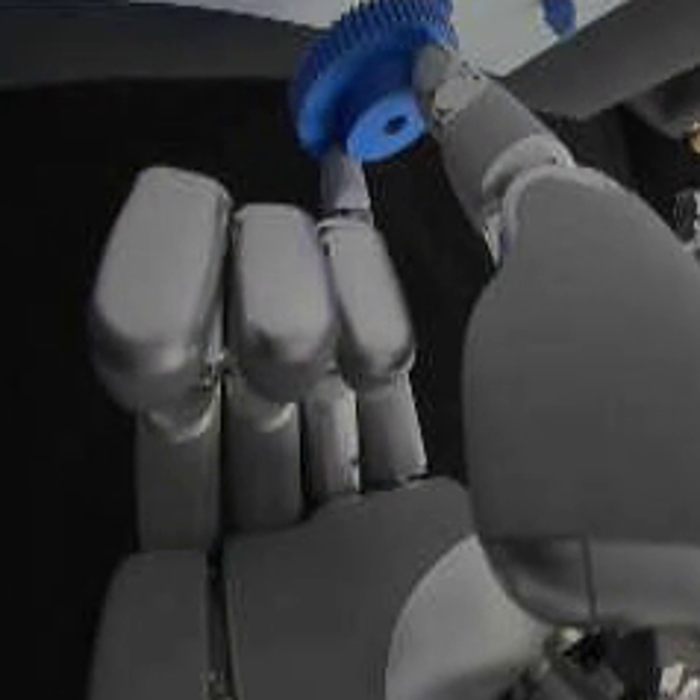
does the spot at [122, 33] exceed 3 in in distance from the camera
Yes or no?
yes
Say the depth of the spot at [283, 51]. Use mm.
about 195 mm
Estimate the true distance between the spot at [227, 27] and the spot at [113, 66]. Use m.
about 0.061 m
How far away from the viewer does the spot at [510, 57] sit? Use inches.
about 10.4 in
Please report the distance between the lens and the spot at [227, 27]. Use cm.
about 16.1 cm
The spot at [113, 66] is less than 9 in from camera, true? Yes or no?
yes
